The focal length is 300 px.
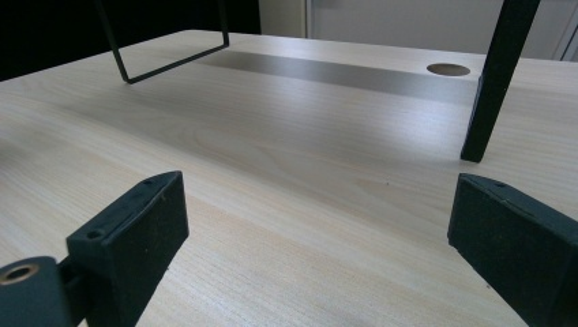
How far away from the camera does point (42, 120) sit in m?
0.362

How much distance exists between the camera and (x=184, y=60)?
0.525 metres

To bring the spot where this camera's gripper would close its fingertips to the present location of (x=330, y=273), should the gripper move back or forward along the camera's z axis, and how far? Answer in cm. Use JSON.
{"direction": "forward", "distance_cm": 6.5}

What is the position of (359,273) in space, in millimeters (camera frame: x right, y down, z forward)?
(42, 66, 177)

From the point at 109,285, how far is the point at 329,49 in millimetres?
555

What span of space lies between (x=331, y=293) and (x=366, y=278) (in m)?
0.023

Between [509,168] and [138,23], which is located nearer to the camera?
[509,168]

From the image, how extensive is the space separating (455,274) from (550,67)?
0.439 meters

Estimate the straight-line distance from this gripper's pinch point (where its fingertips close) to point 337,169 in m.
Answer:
0.150

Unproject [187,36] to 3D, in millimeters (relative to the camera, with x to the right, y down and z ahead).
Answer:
(-233, -294, 681)

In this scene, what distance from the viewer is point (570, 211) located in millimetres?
207

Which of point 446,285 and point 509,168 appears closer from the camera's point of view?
point 446,285

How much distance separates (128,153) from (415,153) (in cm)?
27.6

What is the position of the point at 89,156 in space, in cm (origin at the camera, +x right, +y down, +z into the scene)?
(-19.9, -0.7, 29.3)

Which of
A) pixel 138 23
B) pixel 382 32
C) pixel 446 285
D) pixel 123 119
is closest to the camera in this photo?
pixel 446 285

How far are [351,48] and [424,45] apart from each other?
96.7cm

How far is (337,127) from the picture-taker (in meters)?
0.318

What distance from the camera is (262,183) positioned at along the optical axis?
248 millimetres

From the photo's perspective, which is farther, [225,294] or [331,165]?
[331,165]

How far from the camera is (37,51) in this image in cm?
78.5

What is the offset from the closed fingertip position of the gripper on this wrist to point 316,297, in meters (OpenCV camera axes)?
(0.007, 0.069, 0.053)

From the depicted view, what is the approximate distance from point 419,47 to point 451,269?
4.581 ft

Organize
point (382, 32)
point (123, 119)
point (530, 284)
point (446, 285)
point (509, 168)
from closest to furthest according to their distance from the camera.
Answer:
point (530, 284)
point (446, 285)
point (509, 168)
point (123, 119)
point (382, 32)

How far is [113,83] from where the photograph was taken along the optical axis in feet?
1.496

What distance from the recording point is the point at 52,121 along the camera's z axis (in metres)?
0.359

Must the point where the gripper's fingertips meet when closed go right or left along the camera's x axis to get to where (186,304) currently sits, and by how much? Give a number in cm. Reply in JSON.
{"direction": "left", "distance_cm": 6.6}

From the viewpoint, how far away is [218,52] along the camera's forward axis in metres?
0.566
